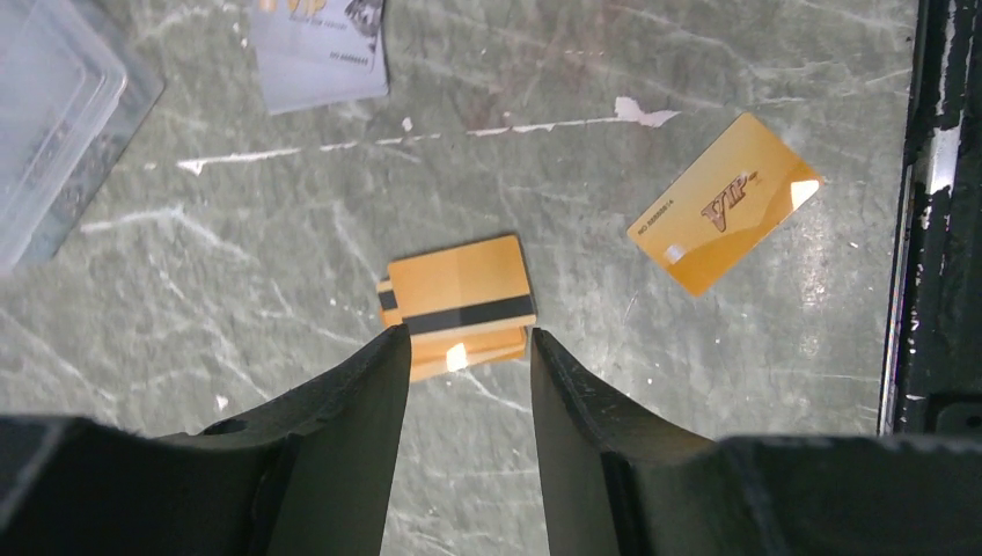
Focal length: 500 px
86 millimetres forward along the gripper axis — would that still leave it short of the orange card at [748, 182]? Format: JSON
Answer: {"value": true}
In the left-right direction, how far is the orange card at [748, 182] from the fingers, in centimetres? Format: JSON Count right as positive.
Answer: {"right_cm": 13.9}
